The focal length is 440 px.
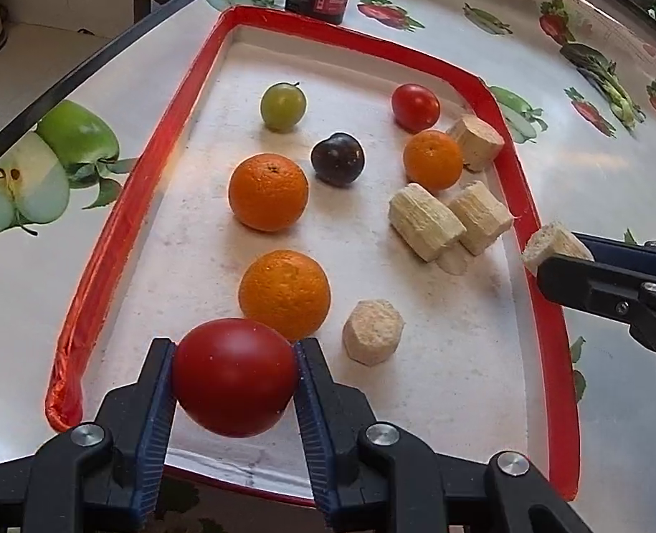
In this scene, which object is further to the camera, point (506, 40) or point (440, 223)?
point (506, 40)

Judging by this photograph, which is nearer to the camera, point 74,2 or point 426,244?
point 426,244

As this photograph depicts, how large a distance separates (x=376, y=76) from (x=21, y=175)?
250 mm

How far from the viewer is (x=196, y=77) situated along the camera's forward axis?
22.4 centimetres

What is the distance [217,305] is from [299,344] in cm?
7.6

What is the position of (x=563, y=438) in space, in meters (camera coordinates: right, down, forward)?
(0.108, 0.076, 0.167)

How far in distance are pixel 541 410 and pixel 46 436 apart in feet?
0.719

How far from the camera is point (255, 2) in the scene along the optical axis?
13.52 inches

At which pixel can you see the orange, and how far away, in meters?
[283,294], 0.158 meters

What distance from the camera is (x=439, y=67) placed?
1.030ft

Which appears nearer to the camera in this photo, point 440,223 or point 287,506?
point 287,506

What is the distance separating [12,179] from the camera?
0.162 metres

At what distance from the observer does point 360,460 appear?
77 mm

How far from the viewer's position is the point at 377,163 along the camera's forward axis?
0.850 ft

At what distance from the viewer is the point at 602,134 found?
0.418 metres

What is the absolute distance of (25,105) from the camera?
119.4 cm

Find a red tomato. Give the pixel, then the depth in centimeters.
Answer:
[234, 377], 10.0 centimeters

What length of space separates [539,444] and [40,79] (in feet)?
5.835

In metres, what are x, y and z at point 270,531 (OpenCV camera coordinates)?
(-0.015, 0.094, 0.135)

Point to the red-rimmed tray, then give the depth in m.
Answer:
(127, 226), 0.162 m
